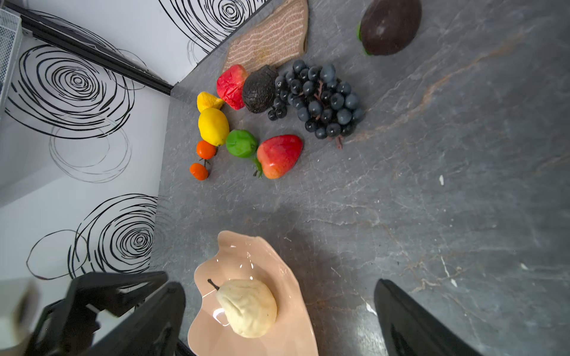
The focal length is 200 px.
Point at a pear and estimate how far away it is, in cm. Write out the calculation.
Pixel: (246, 308)
Edges: (225, 312), (269, 290)
Span in the image = √((269 − 225)² + (312 − 290)²) = 49 px
Physical span ≈ 6.3 cm
Distance from the camera = focal length × physical span ÷ span in the image = 200 × 6.3 ÷ 49 = 25.7 cm
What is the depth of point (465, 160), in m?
0.189
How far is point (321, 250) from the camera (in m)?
0.271
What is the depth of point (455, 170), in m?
0.192
